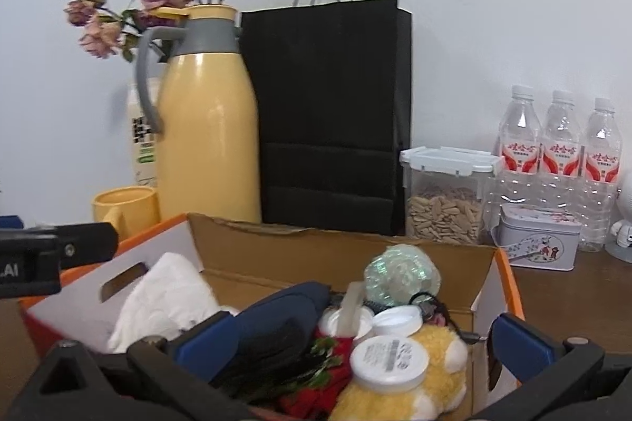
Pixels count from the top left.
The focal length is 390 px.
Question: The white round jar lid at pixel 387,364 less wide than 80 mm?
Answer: yes

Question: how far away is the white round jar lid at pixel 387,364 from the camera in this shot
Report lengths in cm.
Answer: In camera coordinates, the white round jar lid at pixel 387,364 has a depth of 18.9 cm.

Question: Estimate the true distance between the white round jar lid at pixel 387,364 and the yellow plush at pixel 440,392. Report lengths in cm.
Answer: Measured in 3D, the distance from the white round jar lid at pixel 387,364 to the yellow plush at pixel 440,392 is 3.5 cm.

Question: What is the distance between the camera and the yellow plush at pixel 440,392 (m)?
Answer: The camera sees the yellow plush at pixel 440,392 at a depth of 0.194 m.

